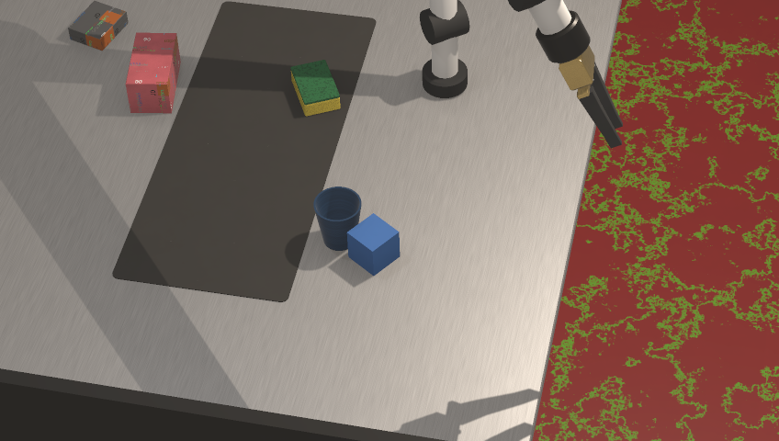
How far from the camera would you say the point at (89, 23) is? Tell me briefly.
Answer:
Close to 10.8 ft.
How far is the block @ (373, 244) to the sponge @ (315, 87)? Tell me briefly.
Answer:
It comes to 1.3 ft.
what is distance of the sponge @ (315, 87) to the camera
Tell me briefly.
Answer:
10.3 ft or so.
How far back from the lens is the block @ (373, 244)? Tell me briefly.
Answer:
9.4 ft.
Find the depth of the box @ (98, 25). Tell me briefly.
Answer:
10.8 ft.
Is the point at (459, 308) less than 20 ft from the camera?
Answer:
Yes
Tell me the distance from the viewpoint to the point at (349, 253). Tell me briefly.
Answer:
Close to 9.6 ft.
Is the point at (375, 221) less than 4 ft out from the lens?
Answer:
No
